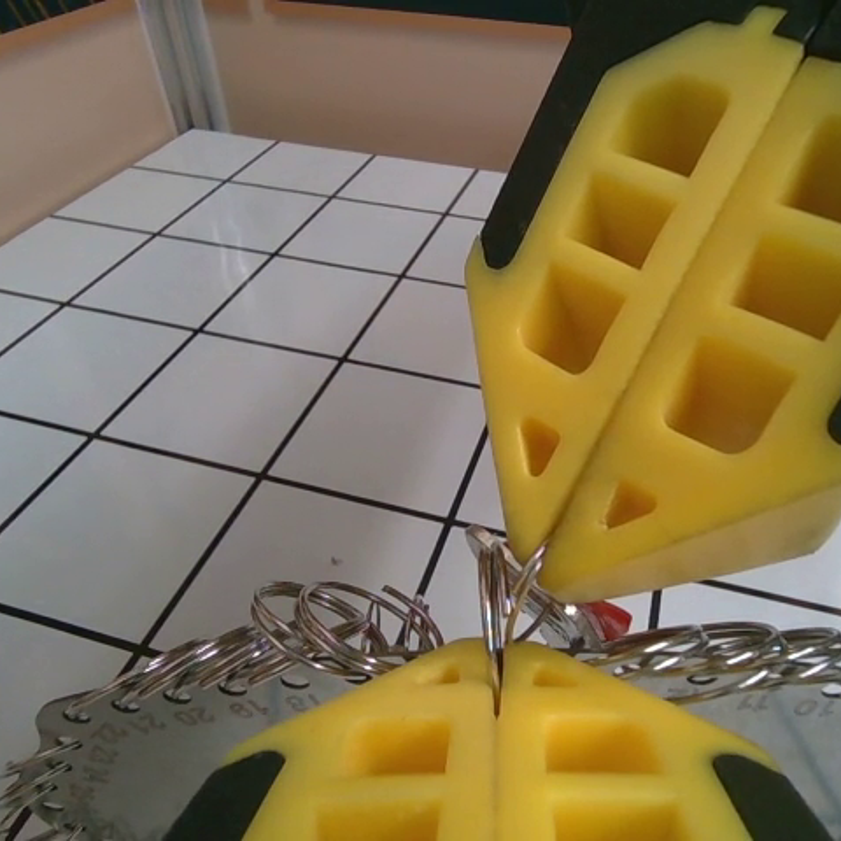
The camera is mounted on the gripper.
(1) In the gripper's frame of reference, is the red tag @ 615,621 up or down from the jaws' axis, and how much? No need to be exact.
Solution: down: 5 in
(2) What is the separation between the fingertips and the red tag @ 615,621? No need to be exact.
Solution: about 8 in
